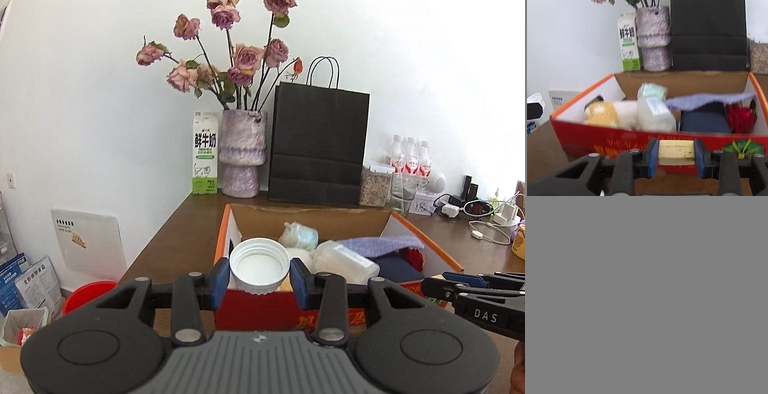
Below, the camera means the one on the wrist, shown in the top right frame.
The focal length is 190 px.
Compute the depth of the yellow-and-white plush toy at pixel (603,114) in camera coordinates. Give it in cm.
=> 31.9 cm
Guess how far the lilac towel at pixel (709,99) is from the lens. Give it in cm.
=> 27.2 cm
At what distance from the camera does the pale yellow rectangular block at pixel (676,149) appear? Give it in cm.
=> 12.6 cm
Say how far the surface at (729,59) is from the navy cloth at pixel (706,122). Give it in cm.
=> 40.9 cm
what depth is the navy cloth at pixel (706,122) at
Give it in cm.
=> 24.8 cm
